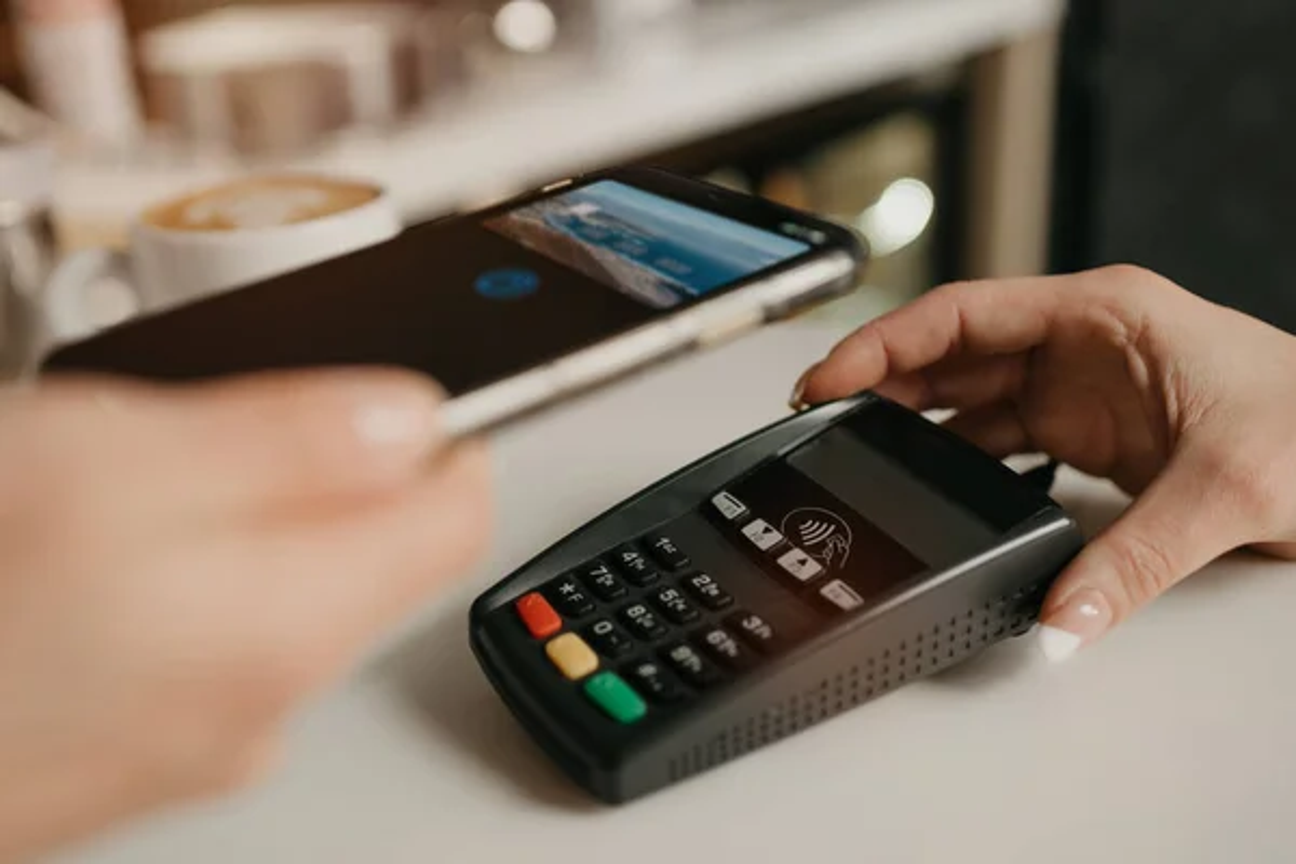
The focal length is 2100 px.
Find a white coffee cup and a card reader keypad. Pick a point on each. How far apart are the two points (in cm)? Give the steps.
White coffee cup: pixel (217, 247), depth ≈ 65.7 cm
Card reader keypad: pixel (644, 627), depth ≈ 55.5 cm
Difference across the image ≈ 17.3 cm
Depth difference = 65.7 - 55.5 = 10.2 cm
Total distance = √(difference across the image² + depth difference²) = √(17.3² + 10.2²) = 20.1 cm
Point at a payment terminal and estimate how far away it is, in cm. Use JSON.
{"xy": [765, 592], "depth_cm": 56.2}
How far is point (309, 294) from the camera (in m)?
0.575
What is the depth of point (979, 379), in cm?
68.4
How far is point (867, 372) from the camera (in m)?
0.665
